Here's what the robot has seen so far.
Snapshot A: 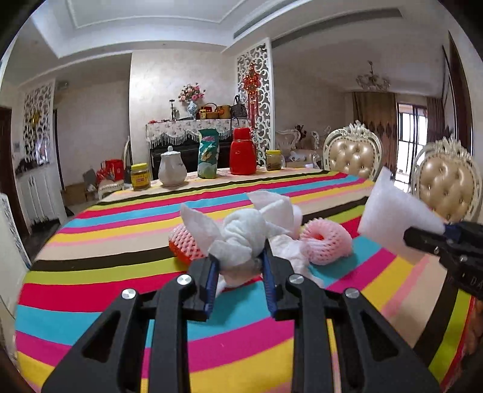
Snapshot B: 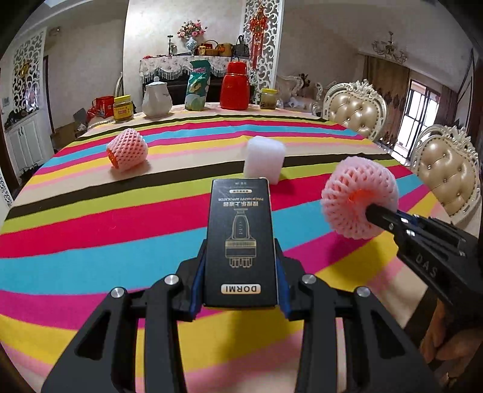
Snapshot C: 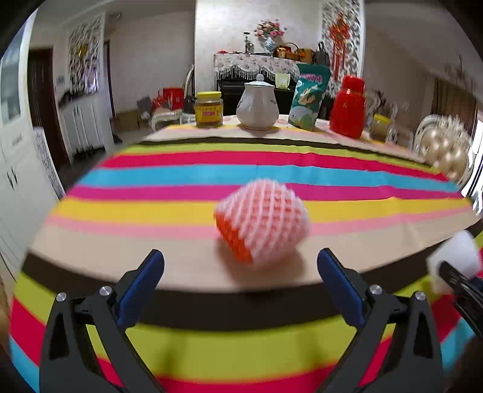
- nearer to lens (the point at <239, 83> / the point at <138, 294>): The point at <138, 294>
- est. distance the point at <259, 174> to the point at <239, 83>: 202.3 cm
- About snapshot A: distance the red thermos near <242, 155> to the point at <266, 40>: 239.3 cm
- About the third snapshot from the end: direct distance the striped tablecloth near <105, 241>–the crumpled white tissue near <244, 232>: 40.7 cm
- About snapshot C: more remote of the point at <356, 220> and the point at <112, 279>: The point at <356, 220>
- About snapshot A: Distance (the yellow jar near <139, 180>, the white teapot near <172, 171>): 16.1 cm
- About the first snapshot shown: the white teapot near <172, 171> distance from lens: 72.2 cm
